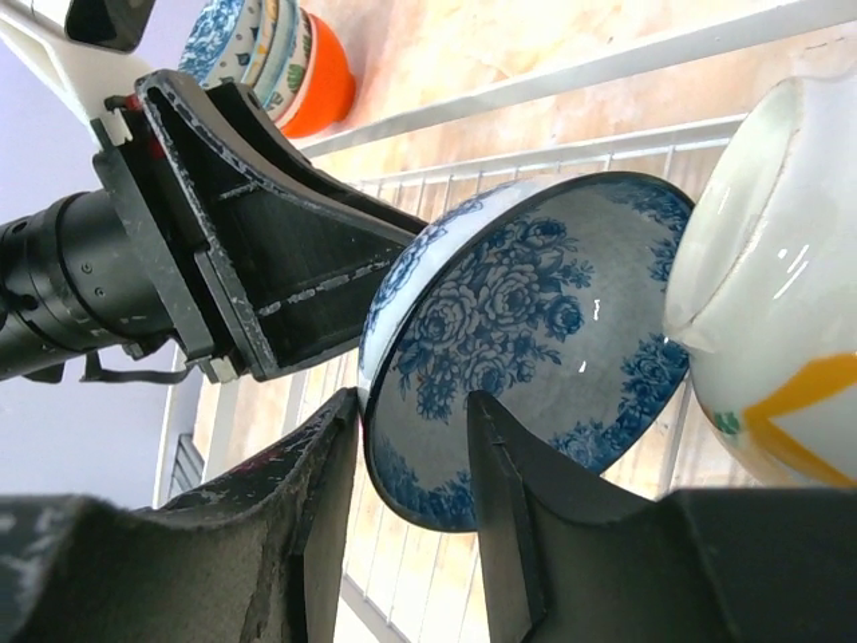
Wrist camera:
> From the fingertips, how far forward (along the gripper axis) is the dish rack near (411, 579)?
Approximately 1.5 cm.
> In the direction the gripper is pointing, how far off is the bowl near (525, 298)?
That'd be 3.3 cm.
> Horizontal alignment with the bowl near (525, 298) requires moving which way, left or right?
Right, no doubt.
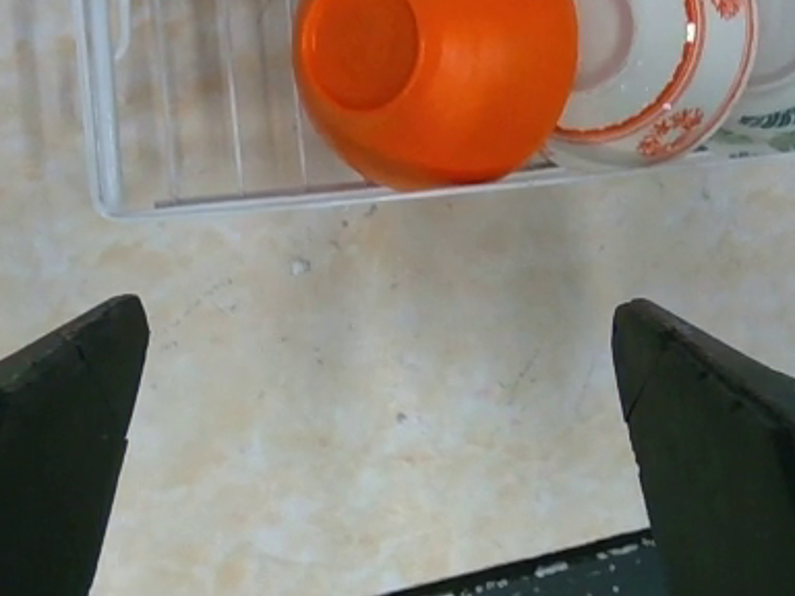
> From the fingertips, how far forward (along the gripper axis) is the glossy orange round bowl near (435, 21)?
Approximately 13.0 cm.
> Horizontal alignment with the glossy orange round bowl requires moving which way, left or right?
Right, no doubt.
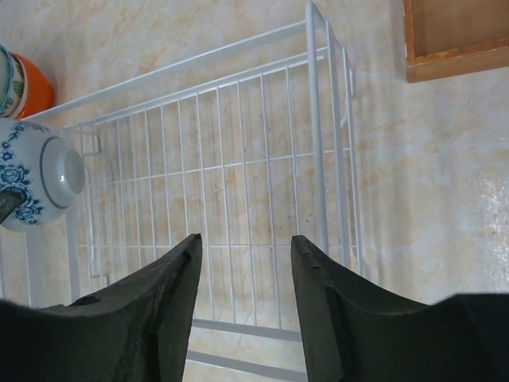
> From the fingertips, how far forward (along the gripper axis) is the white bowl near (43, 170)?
Approximately 12.9 cm.
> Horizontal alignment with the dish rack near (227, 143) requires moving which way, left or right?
Left, no doubt.
